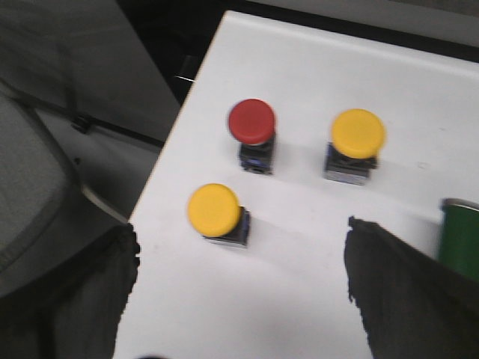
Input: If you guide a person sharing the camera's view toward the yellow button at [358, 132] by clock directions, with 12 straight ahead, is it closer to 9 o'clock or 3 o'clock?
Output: 3 o'clock
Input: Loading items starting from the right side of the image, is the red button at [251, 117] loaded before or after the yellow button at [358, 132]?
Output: After
